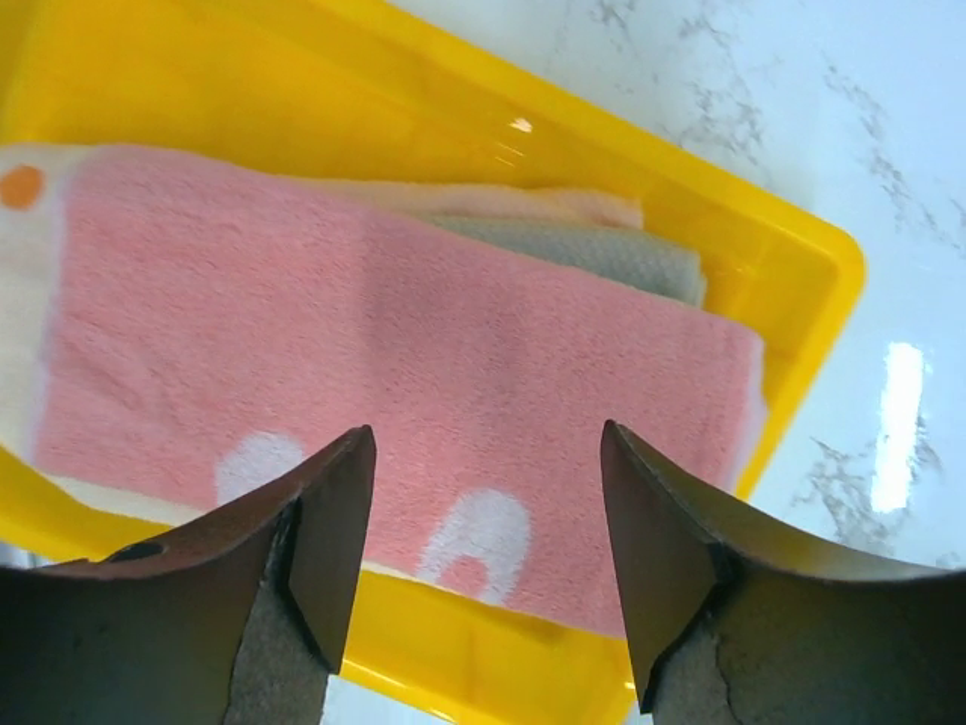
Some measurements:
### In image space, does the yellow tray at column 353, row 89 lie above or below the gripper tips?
Above.

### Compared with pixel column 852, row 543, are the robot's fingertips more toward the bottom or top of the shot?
Top.

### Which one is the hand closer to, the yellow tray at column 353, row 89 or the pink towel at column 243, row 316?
The pink towel.

